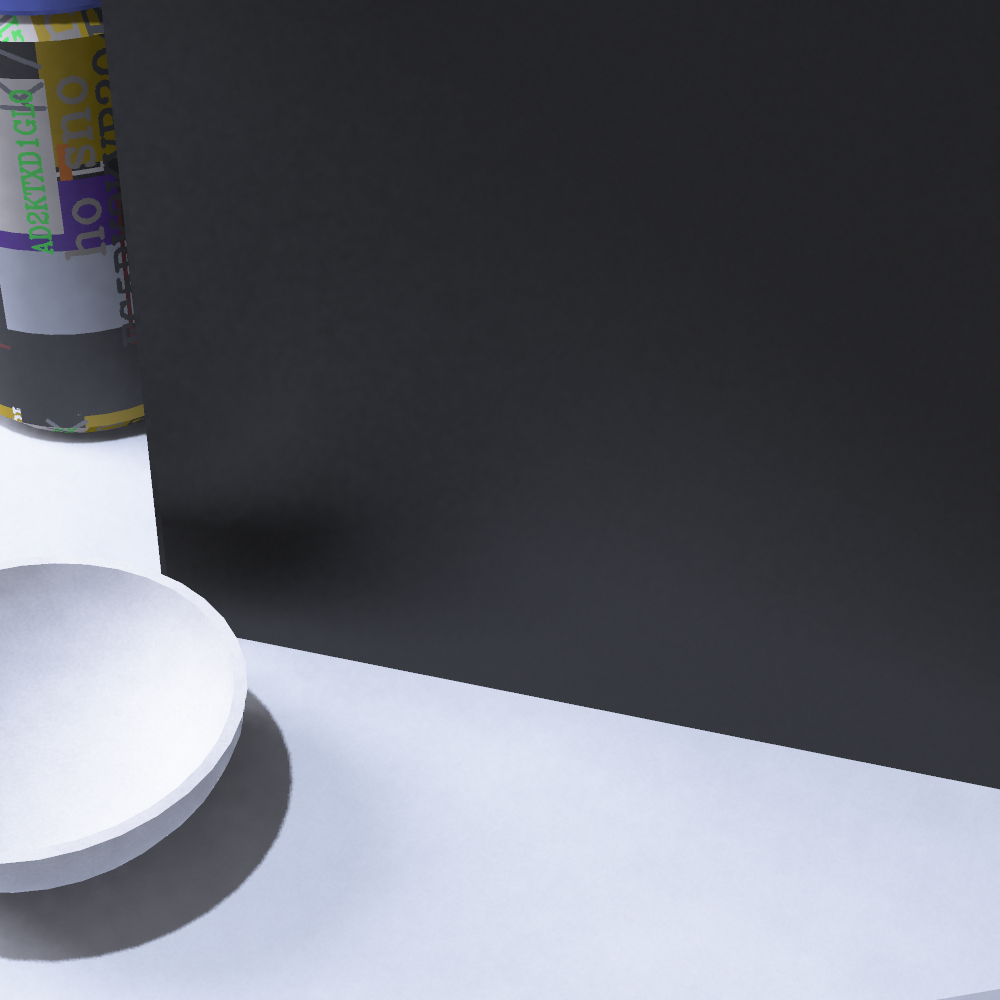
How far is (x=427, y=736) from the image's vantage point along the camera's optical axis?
416mm

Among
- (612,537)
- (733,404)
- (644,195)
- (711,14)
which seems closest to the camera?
(711,14)

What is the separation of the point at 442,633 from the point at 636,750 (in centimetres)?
5.7

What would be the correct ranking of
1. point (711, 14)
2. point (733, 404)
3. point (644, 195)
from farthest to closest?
point (733, 404) > point (644, 195) > point (711, 14)

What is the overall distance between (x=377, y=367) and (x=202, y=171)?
58 millimetres

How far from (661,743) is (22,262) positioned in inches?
8.70

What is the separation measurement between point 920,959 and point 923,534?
0.09m

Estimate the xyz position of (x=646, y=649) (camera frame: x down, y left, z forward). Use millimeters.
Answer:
(37, -36, 410)

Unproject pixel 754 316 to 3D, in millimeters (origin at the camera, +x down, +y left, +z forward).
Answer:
(-38, -53, 348)

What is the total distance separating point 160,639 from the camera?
415mm

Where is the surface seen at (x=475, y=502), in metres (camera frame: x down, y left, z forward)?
(0.001, 0.006, 0.395)

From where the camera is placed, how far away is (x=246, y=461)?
404mm

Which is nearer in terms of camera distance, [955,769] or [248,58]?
[248,58]

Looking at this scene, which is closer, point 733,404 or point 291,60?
point 291,60

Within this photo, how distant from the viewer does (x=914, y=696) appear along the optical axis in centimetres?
39.9

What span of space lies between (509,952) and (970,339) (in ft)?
0.54

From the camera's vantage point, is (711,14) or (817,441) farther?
(817,441)

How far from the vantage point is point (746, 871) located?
38.7 centimetres

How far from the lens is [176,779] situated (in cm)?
39.2

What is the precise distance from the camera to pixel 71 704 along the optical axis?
41.4cm

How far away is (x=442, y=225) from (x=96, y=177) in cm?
14.5

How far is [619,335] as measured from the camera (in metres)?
0.36

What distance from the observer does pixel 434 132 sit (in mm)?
340
